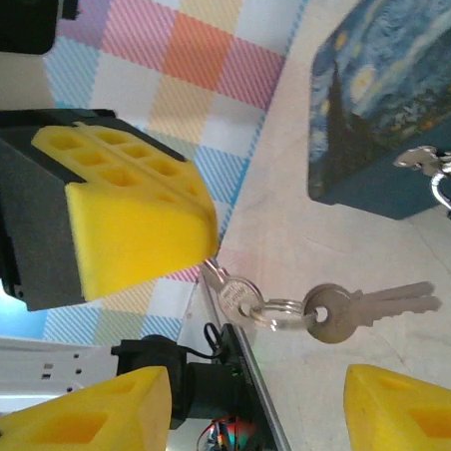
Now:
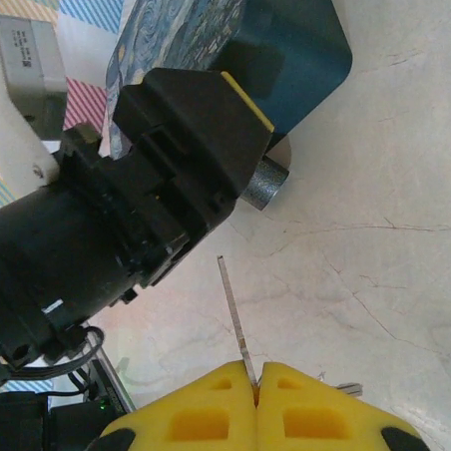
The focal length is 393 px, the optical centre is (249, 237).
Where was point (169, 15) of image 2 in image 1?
[431, 9]
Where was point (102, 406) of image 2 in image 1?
[233, 373]
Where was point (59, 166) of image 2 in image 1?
moved
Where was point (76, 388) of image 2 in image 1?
[210, 350]
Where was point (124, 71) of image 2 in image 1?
[343, 62]
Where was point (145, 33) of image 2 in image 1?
[384, 24]
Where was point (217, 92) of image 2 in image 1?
moved
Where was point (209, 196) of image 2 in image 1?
moved
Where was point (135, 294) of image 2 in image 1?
moved
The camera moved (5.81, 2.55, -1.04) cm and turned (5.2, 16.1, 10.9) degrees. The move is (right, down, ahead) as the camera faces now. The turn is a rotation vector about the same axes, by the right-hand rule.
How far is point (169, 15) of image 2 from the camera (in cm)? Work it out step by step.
Same point in image 1: (431, 9)
Lens distortion: small
Corrected for the turn = (431, 9) rotated by (-5.2, -16.1, -10.9) degrees = (268, 51)
Parallax in x = 268 - 169 = 99 px
Pixels from centre = 268 - 249 = 19 px
Depth = (focal length * move right - pixels from centre * move ahead) / parallax = (393 * 5.81 - 19 * (-1.04)) / 99 = (2283.33 - (-19.76)) / 99 = 2303.09 / 99 = 23.3 cm
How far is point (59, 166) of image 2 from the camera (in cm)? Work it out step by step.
Same point in image 1: it moved, so can't triangulate
Depth: about 14.7 cm
